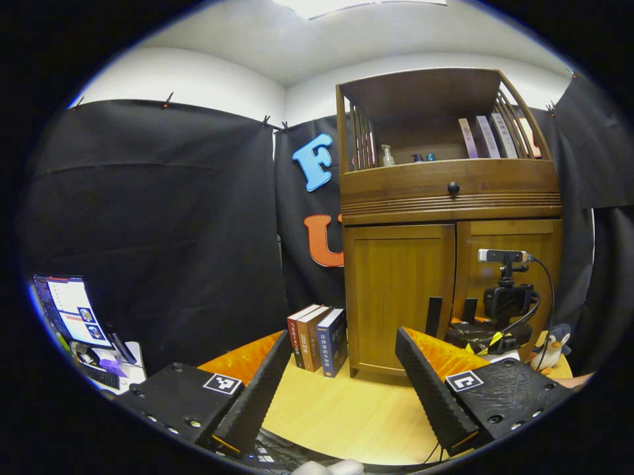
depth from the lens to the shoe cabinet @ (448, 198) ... 395mm
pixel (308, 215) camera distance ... 1134mm
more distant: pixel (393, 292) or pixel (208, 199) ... pixel (208, 199)
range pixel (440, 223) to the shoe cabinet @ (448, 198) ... 69mm
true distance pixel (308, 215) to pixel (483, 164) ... 897mm
